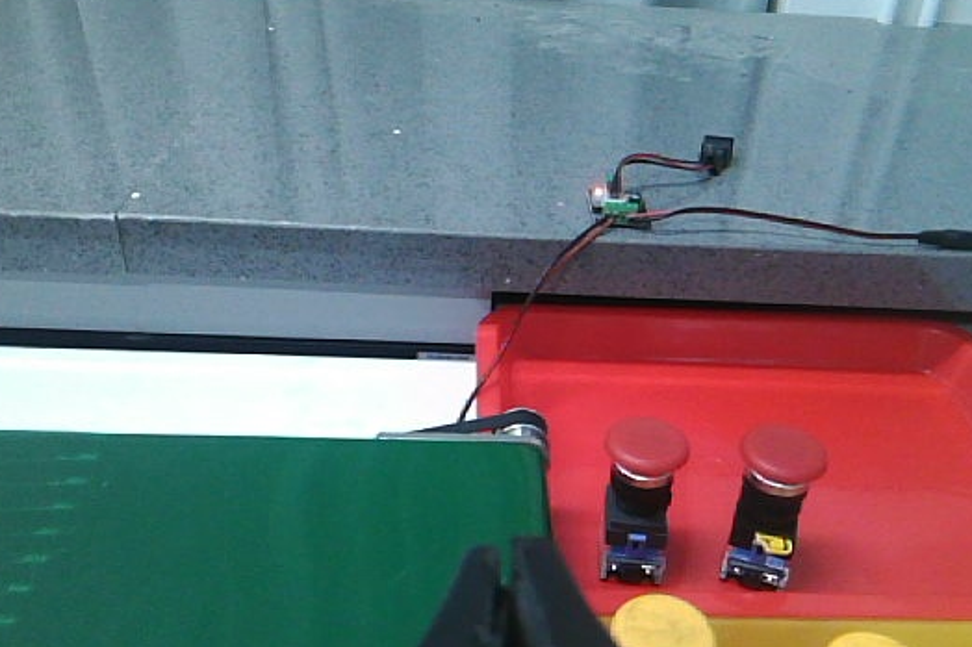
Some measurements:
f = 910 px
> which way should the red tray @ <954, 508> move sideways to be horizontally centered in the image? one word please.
left
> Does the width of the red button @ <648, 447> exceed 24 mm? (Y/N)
Y
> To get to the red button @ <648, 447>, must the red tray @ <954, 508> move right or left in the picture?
left
